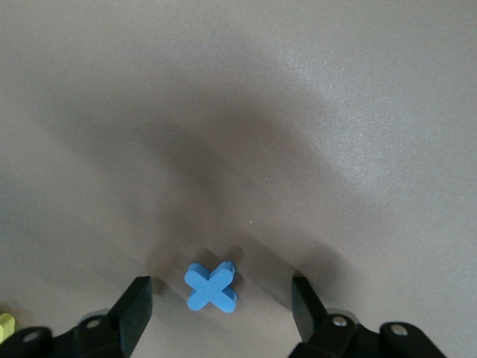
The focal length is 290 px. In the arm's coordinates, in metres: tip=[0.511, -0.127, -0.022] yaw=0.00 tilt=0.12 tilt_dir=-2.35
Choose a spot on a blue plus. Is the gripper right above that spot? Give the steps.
Blue plus: pixel (211, 287)
Where the gripper would land: (221, 285)
Gap right in the image ≈ -0.002 m
Gap up in the image ≈ 0.012 m
Image right, in the arm's axes = (cos(yaw), sin(yaw)) = (cos(0.00), sin(0.00)) = (1.000, 0.000)
Image up, in the arm's axes = (-sin(yaw), cos(yaw)) = (0.000, 1.000)
Move = gap right * image right + gap up * image up = -0.002 * (1.000, 0.000) + 0.012 * (0.000, 1.000) = (-0.002, 0.012) m
Target = tip + move = (0.511, -0.127) + (-0.002, 0.012) = (0.509, -0.115) m
Length of the move = sqrt((-0.002)^2 + 0.012^2) = 0.012 m
Lined up (within 0.02 m)? 0.012 < 0.02, so yes
